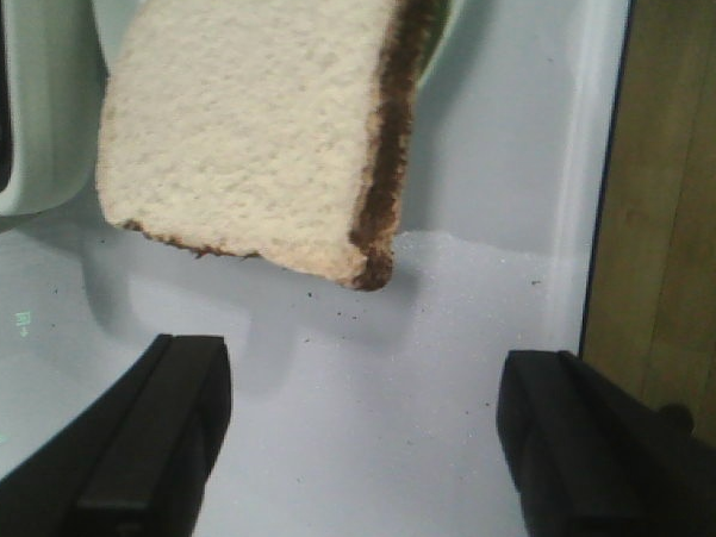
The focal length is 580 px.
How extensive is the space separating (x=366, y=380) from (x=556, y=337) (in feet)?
0.247

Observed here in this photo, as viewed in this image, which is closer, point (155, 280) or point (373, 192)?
point (373, 192)

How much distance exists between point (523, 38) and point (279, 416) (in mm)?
175

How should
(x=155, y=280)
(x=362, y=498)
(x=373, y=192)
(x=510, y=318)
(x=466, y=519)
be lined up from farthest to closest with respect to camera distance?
(x=155, y=280), (x=362, y=498), (x=466, y=519), (x=510, y=318), (x=373, y=192)

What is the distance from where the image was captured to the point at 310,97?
6.00 inches

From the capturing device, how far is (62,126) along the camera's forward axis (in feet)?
0.824

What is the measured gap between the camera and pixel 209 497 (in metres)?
0.298

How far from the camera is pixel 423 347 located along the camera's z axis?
19.8cm

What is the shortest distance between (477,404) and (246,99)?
11.8cm

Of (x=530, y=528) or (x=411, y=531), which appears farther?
(x=411, y=531)

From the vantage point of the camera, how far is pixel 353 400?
22.3 centimetres

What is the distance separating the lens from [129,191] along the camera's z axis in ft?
0.652

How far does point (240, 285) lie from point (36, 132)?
104 millimetres

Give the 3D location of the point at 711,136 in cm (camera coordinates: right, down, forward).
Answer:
(49.3, -18.4, 81.0)

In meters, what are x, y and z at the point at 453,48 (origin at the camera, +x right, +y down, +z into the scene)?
(0.028, -0.065, 0.170)

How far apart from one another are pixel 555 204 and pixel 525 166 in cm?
1.4

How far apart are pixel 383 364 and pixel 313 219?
81 mm

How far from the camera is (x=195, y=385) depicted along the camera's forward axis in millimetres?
93

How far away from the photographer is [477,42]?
16.5 centimetres

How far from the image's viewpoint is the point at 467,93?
0.170 metres

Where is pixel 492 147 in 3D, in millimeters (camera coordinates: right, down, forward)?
(39, -35, 169)

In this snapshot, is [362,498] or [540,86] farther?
[362,498]

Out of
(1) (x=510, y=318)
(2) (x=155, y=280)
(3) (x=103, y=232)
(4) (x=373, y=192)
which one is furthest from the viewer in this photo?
(3) (x=103, y=232)
